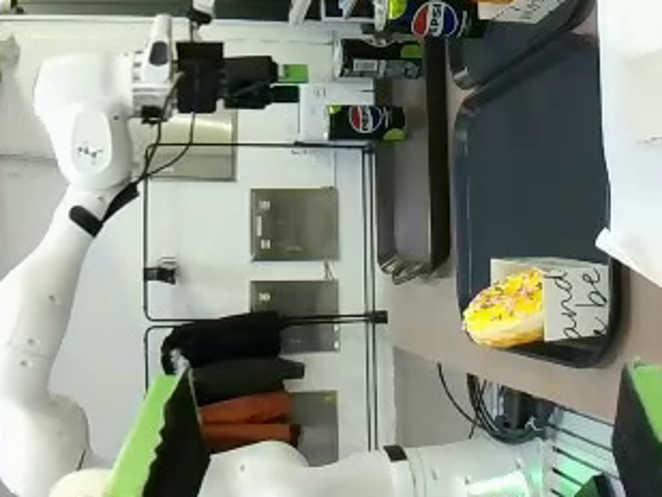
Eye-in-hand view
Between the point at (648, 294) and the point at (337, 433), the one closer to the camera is the point at (648, 294).
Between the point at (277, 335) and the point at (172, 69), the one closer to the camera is the point at (172, 69).
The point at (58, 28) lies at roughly four hundred seventy-eight centimetres from the camera.
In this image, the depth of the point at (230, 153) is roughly four hundred eighty-eight centimetres.
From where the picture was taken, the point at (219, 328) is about four hundred seventy-two centimetres away.
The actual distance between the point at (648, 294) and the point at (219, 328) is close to four hundred thirty-four centimetres.
